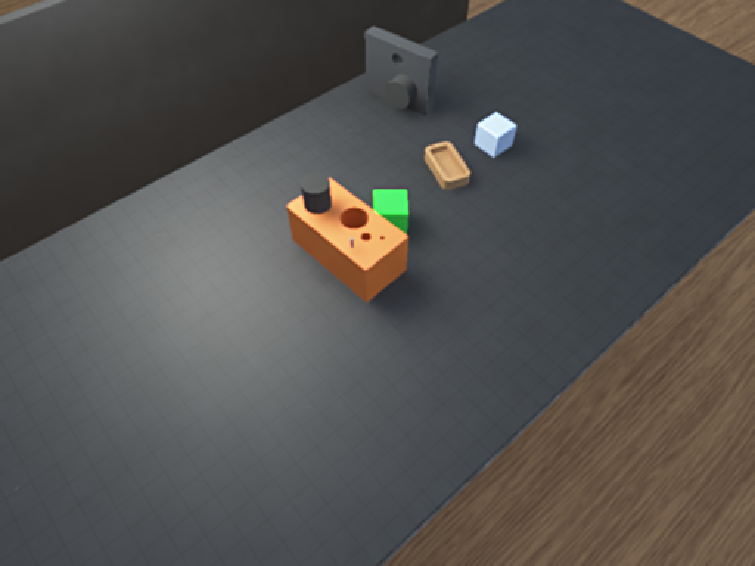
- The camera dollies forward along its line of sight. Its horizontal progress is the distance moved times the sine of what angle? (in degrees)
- approximately 35°
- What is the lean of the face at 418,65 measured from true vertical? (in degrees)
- approximately 0°
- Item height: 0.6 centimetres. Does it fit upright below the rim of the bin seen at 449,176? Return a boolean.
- true
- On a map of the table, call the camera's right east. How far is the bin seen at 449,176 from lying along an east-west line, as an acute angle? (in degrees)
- approximately 69°
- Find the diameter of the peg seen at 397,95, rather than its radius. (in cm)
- approximately 4.6 centimetres
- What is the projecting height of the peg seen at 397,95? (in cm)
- approximately 2.3 centimetres
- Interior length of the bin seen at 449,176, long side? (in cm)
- approximately 6.6 centimetres
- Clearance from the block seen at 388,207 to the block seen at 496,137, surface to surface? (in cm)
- approximately 17.6 centimetres
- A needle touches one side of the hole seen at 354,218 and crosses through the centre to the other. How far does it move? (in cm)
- approximately 3.6 centimetres
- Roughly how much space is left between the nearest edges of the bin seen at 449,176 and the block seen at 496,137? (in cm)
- approximately 4.3 centimetres
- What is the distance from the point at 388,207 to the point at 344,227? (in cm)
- approximately 8.3 centimetres
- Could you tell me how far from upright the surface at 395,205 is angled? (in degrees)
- approximately 89°
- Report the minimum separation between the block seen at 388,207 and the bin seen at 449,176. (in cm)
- approximately 7.2 centimetres
